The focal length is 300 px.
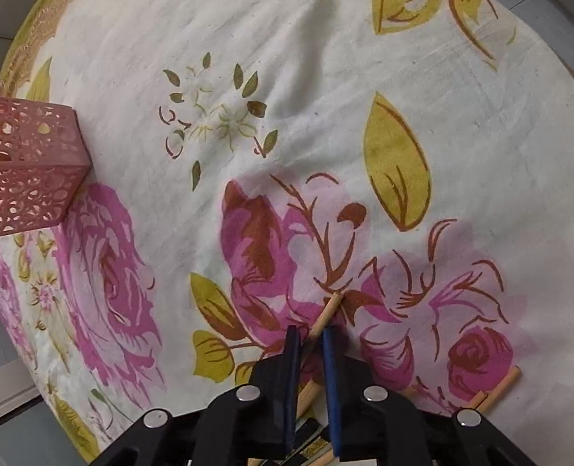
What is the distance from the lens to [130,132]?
15.5 cm

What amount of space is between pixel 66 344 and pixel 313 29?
12.13 inches

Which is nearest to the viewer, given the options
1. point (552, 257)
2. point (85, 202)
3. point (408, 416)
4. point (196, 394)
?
point (408, 416)

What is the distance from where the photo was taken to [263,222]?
128 millimetres

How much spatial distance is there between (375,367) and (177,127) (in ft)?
0.491

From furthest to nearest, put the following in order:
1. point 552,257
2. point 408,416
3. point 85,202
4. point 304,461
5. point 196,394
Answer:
point 85,202 > point 196,394 > point 304,461 > point 552,257 > point 408,416

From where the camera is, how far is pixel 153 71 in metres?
0.146

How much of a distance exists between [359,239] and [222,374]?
0.334 feet

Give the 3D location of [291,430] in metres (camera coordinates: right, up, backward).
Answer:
(0.000, -0.052, -0.067)

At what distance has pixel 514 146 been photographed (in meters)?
0.087

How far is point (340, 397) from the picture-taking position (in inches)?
2.97

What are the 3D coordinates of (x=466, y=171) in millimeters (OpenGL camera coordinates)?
(66, 25, -96)

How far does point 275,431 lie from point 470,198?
0.102m

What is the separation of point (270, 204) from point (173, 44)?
0.116m

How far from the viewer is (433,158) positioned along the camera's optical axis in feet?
0.329

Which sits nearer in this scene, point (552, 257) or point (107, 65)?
point (552, 257)

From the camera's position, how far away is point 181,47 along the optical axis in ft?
0.452

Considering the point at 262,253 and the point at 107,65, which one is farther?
the point at 107,65

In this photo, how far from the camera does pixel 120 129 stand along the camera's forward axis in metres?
0.158

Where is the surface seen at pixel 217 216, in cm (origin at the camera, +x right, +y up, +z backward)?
(-3.2, 0.8, -13.5)

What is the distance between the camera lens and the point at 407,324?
110 mm

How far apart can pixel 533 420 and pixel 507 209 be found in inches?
4.20

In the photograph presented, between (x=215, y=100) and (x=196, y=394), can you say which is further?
(x=196, y=394)
